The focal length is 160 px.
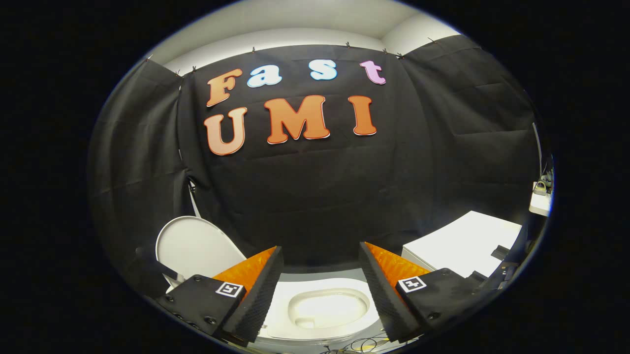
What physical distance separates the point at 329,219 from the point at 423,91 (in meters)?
1.397

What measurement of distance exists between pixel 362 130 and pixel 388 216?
0.788m

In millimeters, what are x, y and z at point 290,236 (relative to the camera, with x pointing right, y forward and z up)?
(-232, 1188, -523)

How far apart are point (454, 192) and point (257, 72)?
1.798 meters

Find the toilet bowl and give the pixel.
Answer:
[327,309]

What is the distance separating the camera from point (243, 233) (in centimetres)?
117.0

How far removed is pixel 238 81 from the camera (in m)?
0.818

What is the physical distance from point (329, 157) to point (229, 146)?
2.287 feet

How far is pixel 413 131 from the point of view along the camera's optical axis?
0.988 metres

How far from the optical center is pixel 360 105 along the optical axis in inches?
37.48

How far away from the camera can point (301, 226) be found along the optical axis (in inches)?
45.78

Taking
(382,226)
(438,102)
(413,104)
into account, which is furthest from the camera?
(382,226)

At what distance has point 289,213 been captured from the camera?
112.7cm

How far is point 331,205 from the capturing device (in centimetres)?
112.3

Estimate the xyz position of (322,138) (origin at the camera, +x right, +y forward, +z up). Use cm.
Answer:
(2.0, 99.7, 30.6)

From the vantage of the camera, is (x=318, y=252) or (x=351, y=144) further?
(x=318, y=252)

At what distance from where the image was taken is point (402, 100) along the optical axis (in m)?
0.941
